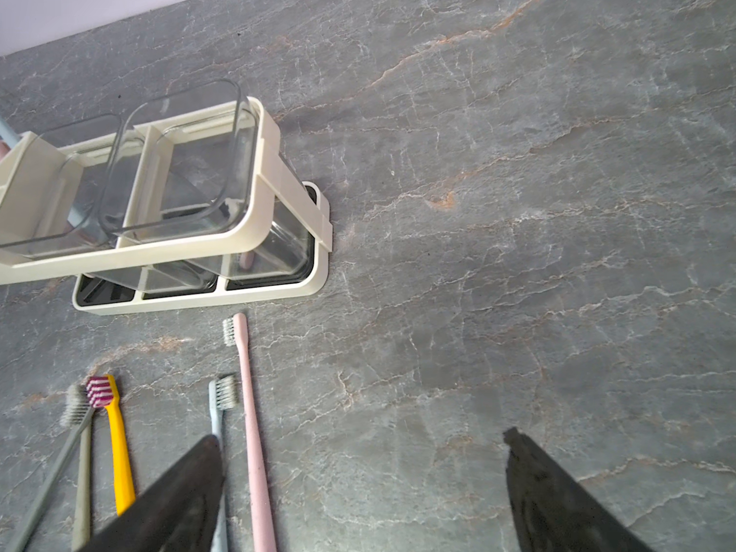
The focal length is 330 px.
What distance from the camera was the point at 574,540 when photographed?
72 millimetres

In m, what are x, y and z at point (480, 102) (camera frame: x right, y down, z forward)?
(0.088, -0.127, 0.257)

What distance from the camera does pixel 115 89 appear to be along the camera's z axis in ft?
1.289

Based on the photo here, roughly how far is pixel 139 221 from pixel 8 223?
84 millimetres

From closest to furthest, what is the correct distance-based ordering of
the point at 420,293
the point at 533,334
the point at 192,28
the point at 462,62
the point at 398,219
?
the point at 533,334
the point at 420,293
the point at 398,219
the point at 462,62
the point at 192,28

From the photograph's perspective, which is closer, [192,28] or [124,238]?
[124,238]

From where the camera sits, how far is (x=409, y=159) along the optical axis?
25.8 centimetres

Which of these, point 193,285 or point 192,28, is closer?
point 193,285

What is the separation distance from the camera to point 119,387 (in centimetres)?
26.3

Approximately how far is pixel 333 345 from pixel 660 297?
197 millimetres

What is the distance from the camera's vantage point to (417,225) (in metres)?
0.240

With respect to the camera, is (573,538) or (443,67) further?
(443,67)

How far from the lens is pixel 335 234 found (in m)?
0.255

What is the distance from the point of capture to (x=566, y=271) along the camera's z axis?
0.206 m

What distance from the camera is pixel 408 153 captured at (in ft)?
0.853

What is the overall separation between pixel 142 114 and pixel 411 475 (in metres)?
0.246

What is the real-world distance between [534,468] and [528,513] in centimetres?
1.3

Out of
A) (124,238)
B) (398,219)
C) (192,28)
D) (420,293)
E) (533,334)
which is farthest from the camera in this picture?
(192,28)

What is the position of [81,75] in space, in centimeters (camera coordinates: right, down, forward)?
(-38.0, -24.7, 42.2)

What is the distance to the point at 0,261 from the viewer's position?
0.591 ft

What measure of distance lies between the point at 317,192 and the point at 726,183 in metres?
0.259

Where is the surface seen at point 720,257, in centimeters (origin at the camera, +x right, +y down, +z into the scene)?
(19.8, -1.0, 18.8)

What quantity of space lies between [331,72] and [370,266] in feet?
0.625
